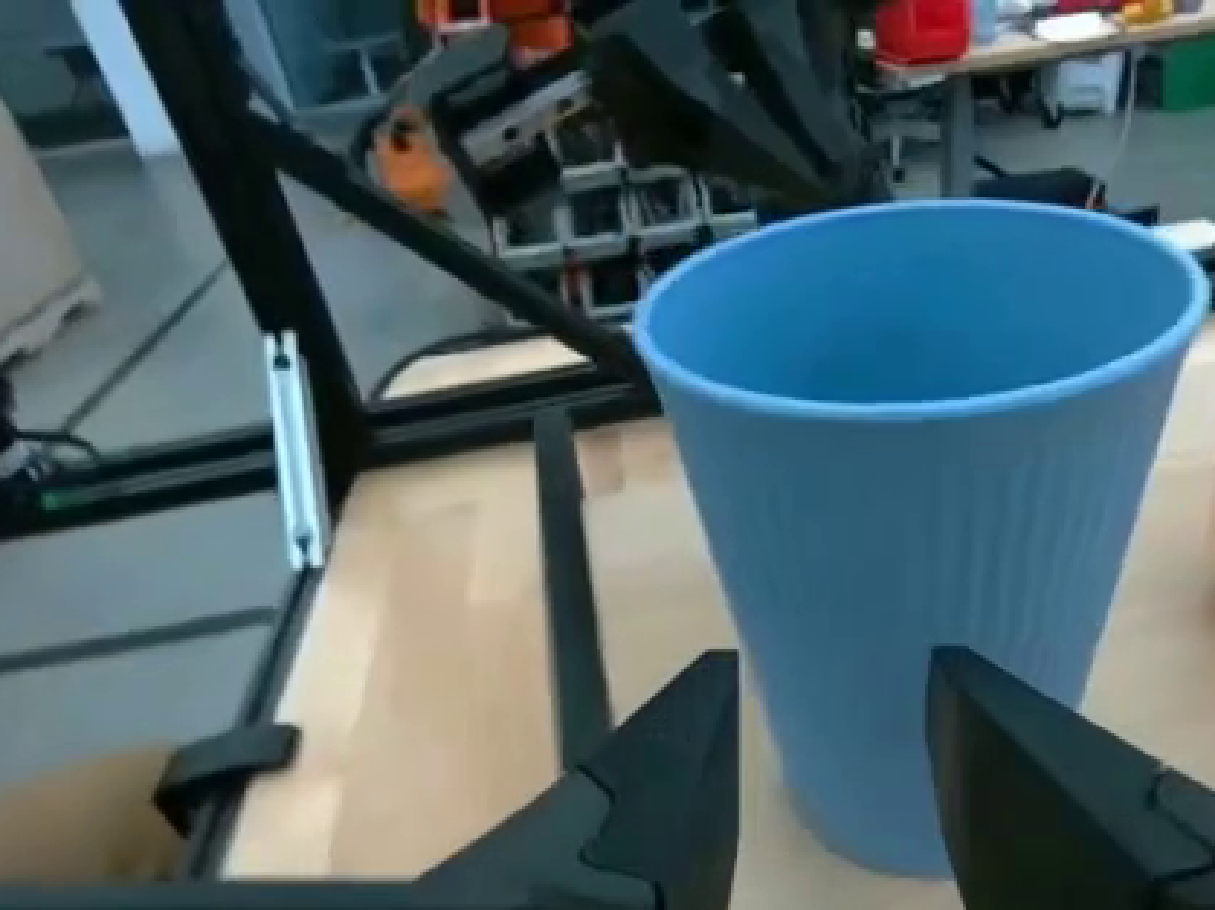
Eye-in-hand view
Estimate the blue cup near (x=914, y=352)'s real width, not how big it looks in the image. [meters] Approx. 0.065 m.
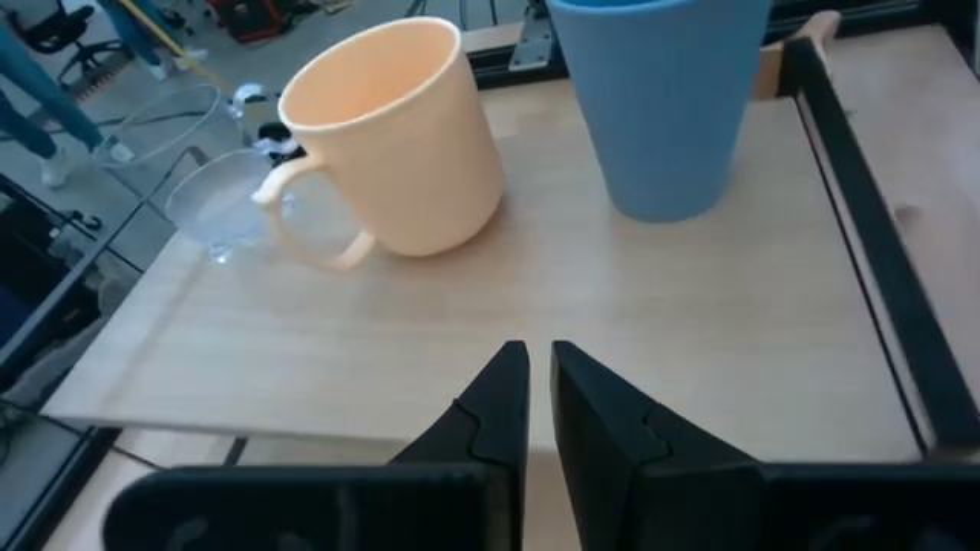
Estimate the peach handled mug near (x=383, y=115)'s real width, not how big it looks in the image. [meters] Approx. 0.101 m.
